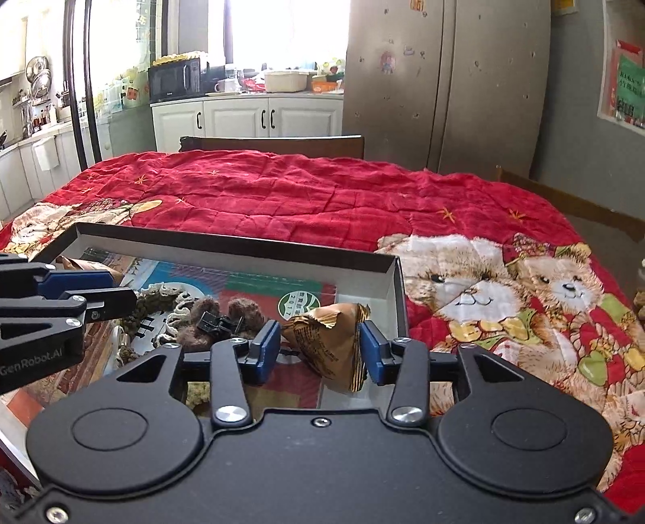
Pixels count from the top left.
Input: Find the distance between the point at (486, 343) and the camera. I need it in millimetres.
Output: Its depth is about 184 millimetres.
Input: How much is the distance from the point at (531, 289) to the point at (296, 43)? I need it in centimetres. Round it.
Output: They're about 214 centimetres apart.
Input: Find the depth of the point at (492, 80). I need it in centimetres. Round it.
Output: Around 96 centimetres.
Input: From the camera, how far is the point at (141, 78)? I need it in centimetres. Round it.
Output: It's about 161 centimetres away.
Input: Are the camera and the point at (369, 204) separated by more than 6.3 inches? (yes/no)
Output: Yes.
